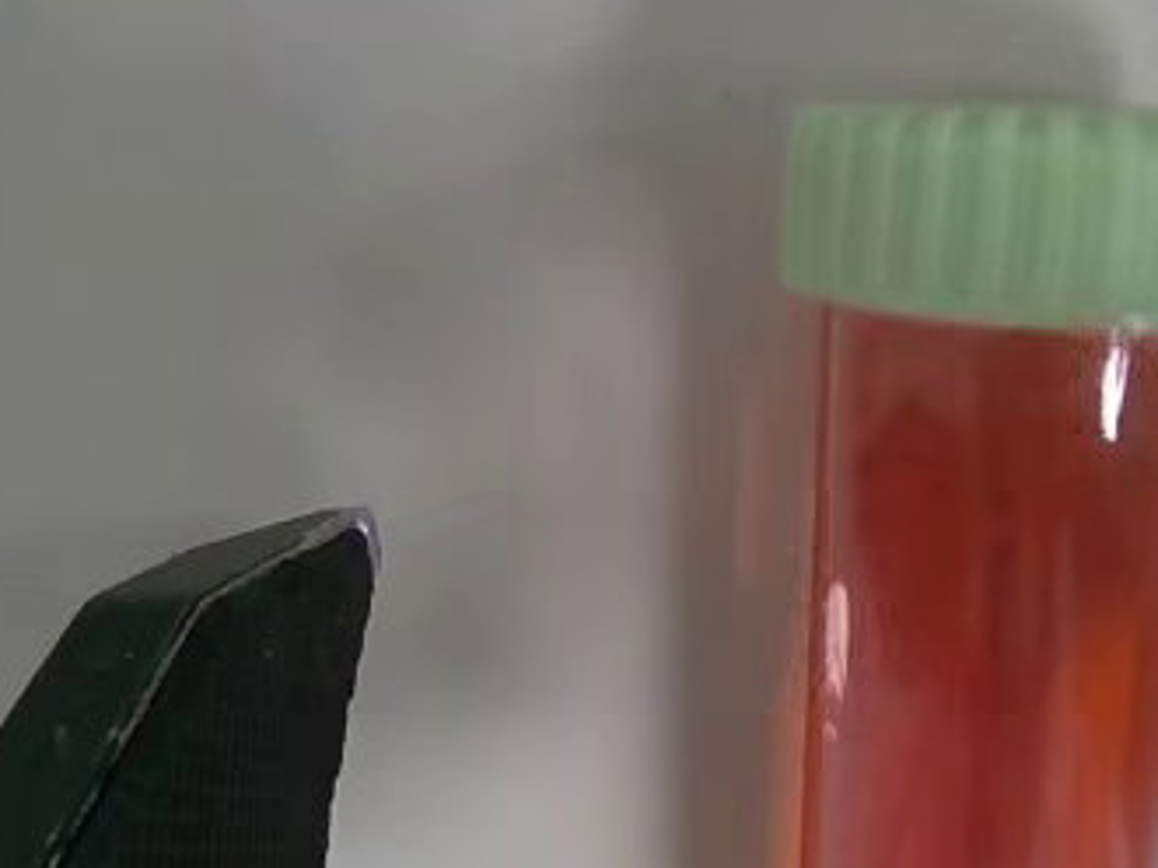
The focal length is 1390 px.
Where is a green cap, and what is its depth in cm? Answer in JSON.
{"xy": [1016, 215], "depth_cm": 8.8}
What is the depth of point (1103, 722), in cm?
10.1
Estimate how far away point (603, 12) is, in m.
0.10
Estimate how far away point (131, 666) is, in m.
0.07
